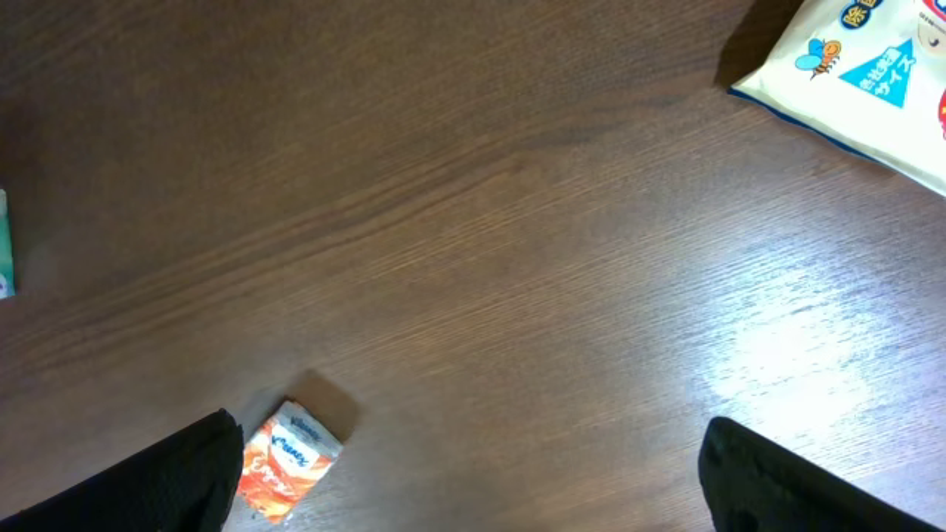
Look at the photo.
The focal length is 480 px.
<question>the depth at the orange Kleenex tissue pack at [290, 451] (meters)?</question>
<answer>Roughly 0.334 m from the viewpoint.</answer>
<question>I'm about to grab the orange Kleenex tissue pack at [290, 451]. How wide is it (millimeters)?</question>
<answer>Around 55 mm, I'd say.</answer>
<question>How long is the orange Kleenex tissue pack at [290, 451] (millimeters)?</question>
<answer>That's around 81 mm.</answer>
